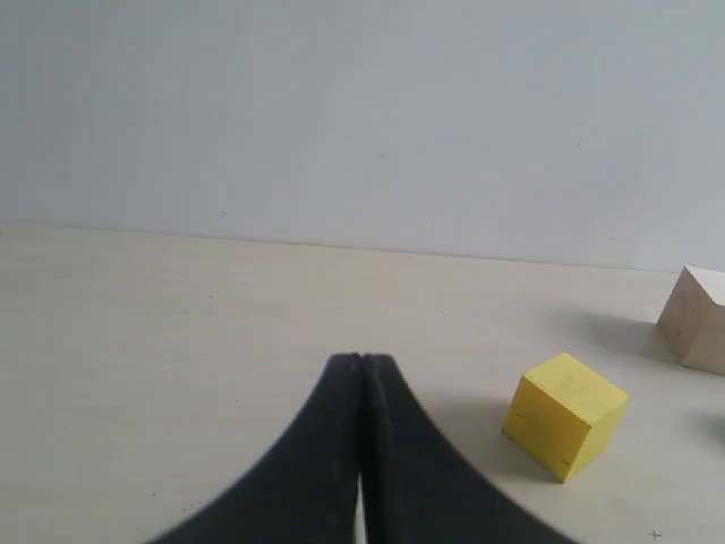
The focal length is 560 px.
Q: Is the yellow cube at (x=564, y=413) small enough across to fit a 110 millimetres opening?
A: yes
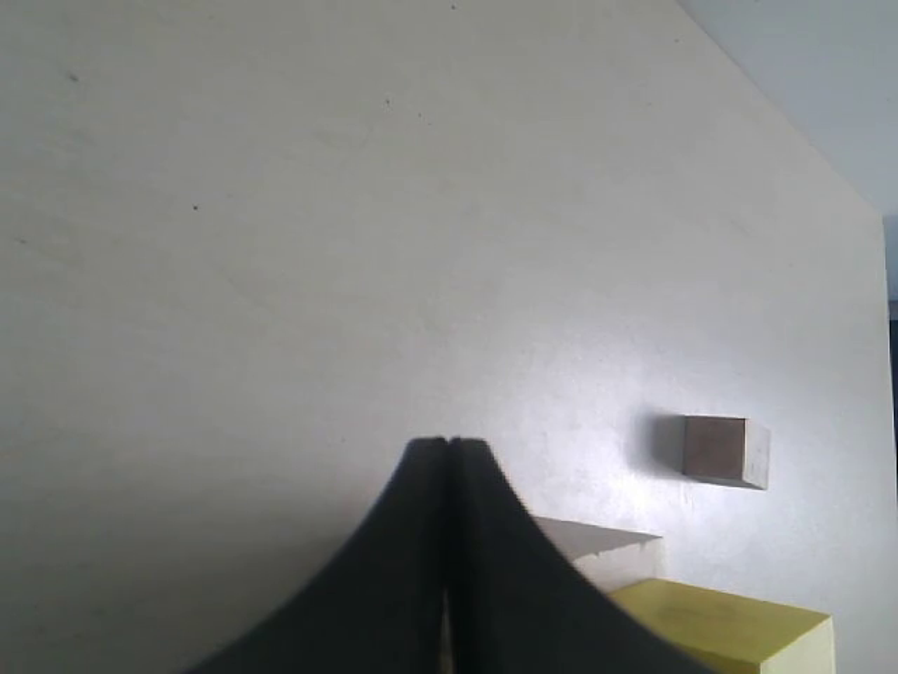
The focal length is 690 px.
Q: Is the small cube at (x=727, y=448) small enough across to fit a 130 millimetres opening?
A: yes
